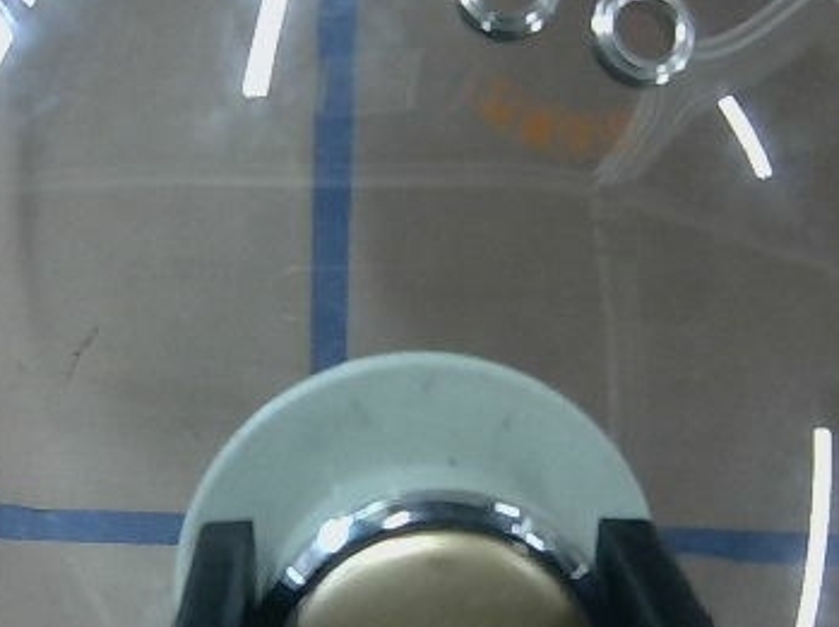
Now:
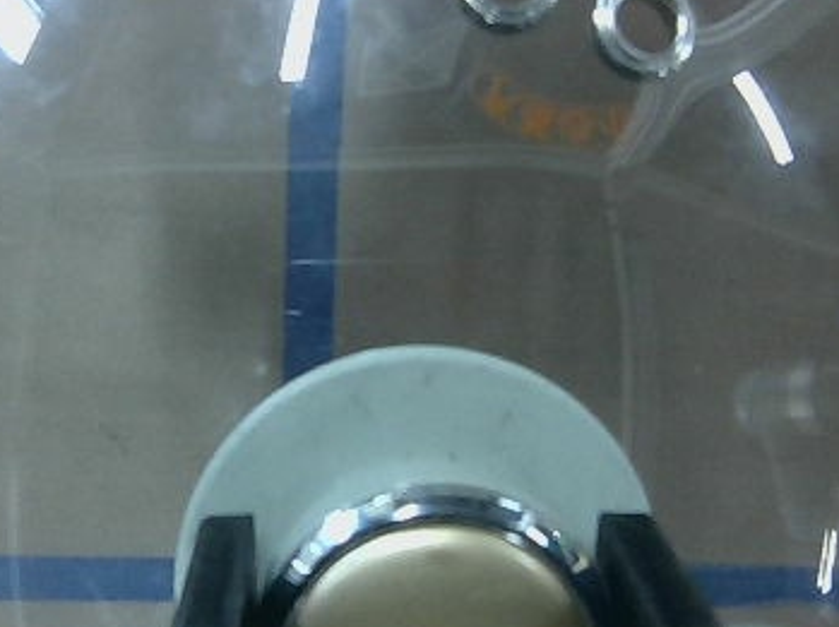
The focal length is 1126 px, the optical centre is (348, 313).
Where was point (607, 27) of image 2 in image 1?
moved
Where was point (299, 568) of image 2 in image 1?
moved
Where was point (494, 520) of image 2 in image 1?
moved
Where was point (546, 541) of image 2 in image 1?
moved
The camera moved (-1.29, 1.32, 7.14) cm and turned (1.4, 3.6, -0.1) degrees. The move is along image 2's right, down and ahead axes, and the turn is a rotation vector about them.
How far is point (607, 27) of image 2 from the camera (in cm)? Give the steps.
Match in image 1: it moved, so can't triangulate
Depth by eye ≈ 20.4 cm
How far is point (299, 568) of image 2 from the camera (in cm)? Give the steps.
Match in image 1: it moved, so can't triangulate
Depth by eye ≈ 12.6 cm
